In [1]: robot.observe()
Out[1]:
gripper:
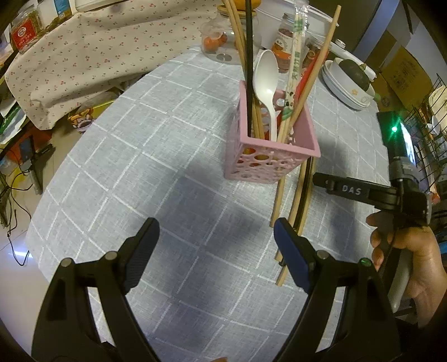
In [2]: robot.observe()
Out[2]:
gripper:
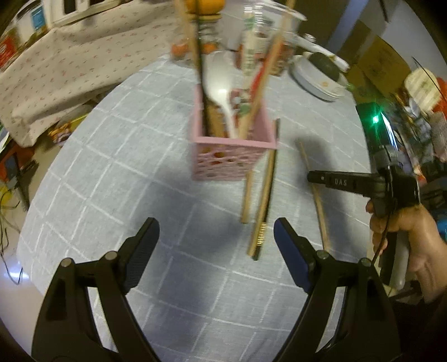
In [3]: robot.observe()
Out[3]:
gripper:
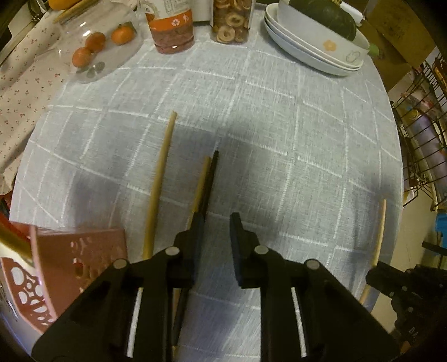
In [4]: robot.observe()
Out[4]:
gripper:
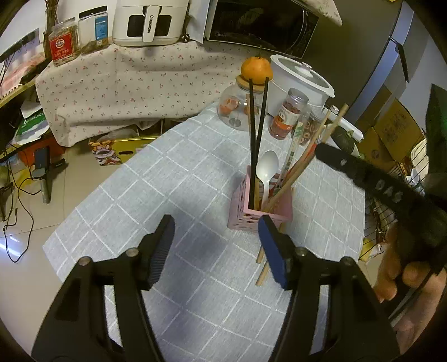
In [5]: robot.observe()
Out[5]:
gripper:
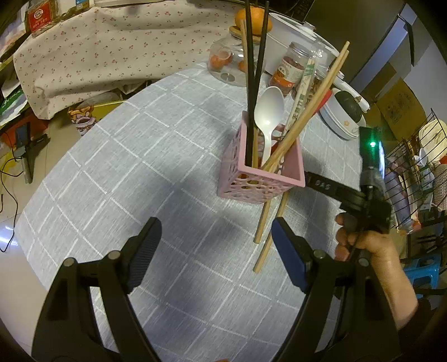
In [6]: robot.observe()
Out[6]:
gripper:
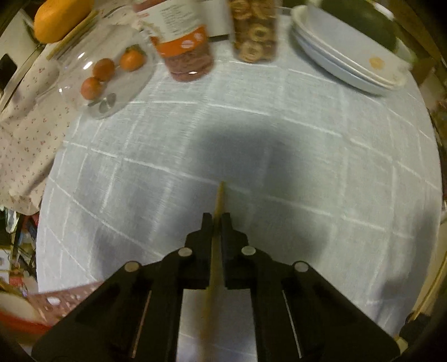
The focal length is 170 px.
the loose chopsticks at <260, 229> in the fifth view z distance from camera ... 9.0 inches.
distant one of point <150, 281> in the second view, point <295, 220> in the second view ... Point <295, 220> in the second view.
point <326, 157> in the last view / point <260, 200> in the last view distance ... 2.7 inches.
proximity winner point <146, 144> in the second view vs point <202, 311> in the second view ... Point <202, 311> in the second view.
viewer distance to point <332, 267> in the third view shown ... 4.9 inches.
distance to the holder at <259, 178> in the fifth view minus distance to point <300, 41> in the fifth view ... -4.4 inches.
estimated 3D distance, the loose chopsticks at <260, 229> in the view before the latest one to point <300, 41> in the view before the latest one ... 16.5 inches.
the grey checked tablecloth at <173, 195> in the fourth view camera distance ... 12.2 inches.
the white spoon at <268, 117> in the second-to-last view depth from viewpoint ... 6.8 inches.
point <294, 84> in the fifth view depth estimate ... 13.3 inches.
